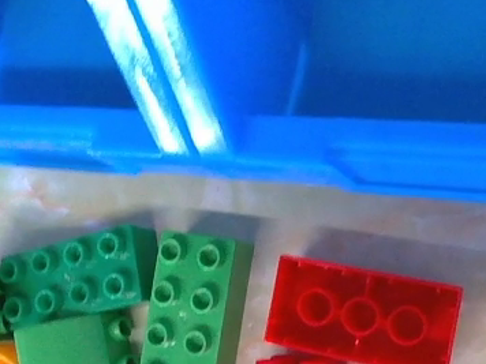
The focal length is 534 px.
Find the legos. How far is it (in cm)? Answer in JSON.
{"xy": [364, 316], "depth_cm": 18.4}
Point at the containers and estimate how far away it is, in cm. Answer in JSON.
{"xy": [448, 158], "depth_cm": 14.8}
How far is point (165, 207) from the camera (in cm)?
22.7
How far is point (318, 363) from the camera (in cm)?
18.1
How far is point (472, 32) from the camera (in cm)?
19.6
